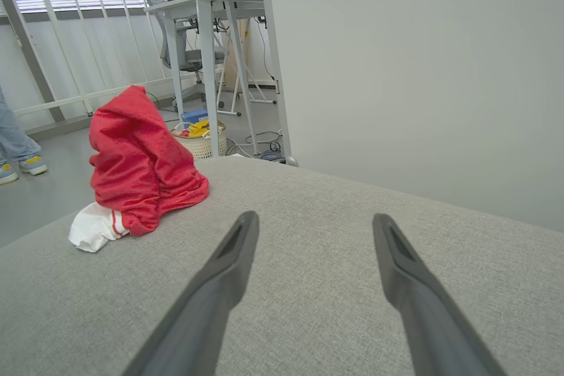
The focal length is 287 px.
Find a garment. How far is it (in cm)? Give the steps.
Location: (136, 160)
Endpoints: (89, 130), (151, 231)
Span in pixels = sqrt((151 - 89)^2 + (231 - 130)^2) = 119 px
Actual span: about 15.0 cm
Distance = focal length * actual span / span in pixels = 287 * 15.0 / 119 = 36.2 cm
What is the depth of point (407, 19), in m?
0.482
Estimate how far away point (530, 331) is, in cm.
19.3
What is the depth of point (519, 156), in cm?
46.4
